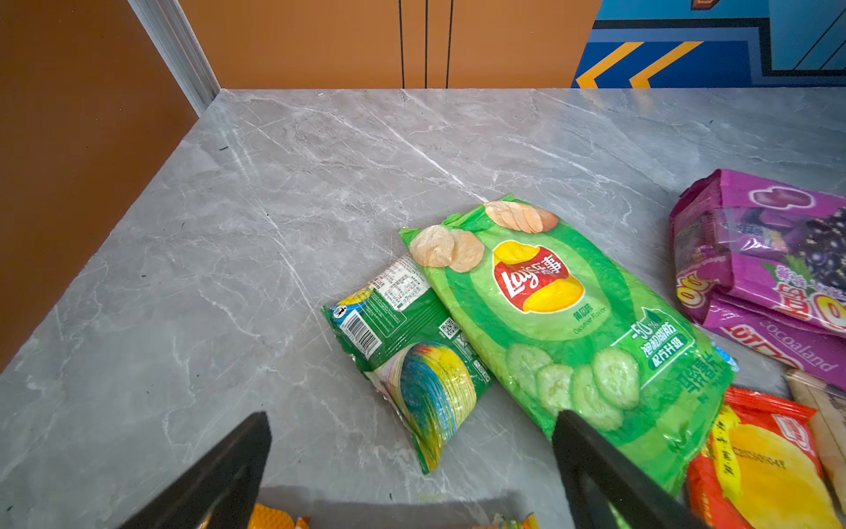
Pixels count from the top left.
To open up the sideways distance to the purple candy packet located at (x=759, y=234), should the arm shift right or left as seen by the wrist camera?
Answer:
Left.
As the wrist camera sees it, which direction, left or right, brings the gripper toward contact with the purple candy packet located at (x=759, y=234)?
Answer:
Right.
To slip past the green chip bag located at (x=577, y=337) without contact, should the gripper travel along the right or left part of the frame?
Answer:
Left.
